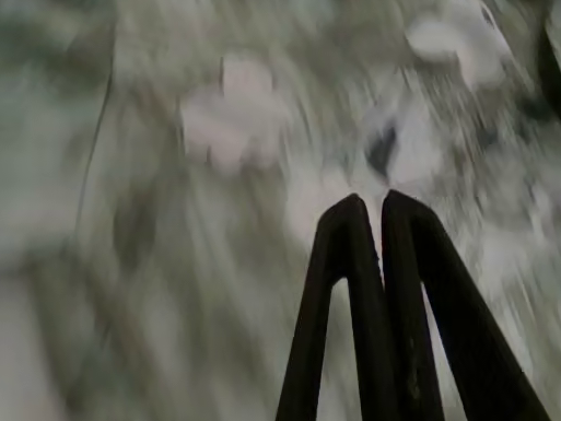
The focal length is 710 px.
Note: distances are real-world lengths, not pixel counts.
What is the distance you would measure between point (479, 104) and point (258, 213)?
129 mm

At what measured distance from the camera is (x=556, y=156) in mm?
352

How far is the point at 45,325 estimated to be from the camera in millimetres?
238

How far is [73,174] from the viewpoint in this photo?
243 millimetres

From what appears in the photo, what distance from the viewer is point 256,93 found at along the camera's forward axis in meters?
0.282

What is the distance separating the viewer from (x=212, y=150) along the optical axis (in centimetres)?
27.0

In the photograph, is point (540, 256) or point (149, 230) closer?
point (149, 230)

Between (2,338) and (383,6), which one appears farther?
(383,6)

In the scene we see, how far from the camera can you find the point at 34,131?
236 mm

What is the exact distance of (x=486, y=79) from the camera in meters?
0.337

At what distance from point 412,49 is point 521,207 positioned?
0.314 feet

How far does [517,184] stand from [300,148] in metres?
0.122

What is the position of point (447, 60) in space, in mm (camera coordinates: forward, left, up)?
(328, -78, 69)

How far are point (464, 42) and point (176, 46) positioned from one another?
0.462ft

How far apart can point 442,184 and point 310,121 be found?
0.074m

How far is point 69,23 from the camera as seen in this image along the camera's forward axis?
0.248 meters

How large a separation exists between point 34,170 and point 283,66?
108 millimetres

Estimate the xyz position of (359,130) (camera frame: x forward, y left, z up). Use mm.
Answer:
(304, -34, 34)

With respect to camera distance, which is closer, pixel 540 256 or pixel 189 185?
pixel 189 185

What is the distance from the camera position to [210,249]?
0.265 meters

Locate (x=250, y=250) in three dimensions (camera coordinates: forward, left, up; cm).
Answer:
(27.3, 1.1, -1.6)
